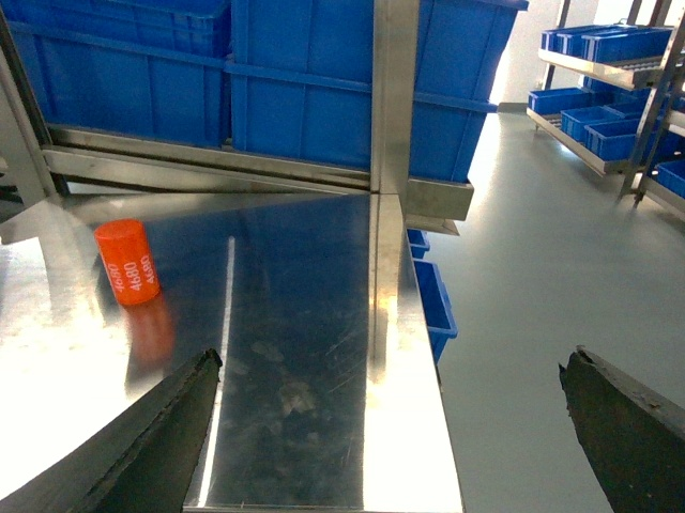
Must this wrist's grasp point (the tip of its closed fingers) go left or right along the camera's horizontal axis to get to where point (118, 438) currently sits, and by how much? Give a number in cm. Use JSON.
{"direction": "left", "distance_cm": 4.8}

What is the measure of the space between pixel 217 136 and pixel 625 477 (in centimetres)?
89.2

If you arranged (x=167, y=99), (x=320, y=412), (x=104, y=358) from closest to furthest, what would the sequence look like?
(x=320, y=412)
(x=104, y=358)
(x=167, y=99)

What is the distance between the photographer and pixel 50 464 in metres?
0.30

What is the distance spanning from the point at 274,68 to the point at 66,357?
561mm

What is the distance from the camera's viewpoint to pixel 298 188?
0.78m

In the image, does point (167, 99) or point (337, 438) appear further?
point (167, 99)

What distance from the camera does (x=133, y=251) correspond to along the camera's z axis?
1.461ft

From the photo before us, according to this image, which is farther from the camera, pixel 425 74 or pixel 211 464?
pixel 425 74

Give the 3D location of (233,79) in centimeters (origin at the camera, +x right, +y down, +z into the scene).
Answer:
(-19.9, -32.7, 74.6)

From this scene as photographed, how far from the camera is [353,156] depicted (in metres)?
0.81

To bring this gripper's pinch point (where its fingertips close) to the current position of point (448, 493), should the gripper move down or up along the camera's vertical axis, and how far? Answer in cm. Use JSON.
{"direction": "down", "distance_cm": 13.1}

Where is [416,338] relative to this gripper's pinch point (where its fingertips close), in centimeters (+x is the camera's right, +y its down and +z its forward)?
(6.0, 4.9, 32.5)

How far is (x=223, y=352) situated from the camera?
16.10 inches

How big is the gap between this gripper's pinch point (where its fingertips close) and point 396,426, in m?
0.26

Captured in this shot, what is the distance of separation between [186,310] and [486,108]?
23.63 inches

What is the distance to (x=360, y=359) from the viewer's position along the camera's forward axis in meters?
0.40

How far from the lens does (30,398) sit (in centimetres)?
35.6

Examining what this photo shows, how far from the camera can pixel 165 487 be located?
8.1cm

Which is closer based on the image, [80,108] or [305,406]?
[305,406]

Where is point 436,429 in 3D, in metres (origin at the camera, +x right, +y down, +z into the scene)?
(0.069, 0.127, 0.332)

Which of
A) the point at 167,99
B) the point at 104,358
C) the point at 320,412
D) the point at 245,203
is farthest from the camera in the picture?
the point at 167,99

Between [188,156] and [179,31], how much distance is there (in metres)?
0.22

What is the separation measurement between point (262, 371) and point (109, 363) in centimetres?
14.2

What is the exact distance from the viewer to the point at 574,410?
95 millimetres

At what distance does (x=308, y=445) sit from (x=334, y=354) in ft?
0.33

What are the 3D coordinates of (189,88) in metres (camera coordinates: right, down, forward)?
(-0.299, -0.338, 0.808)
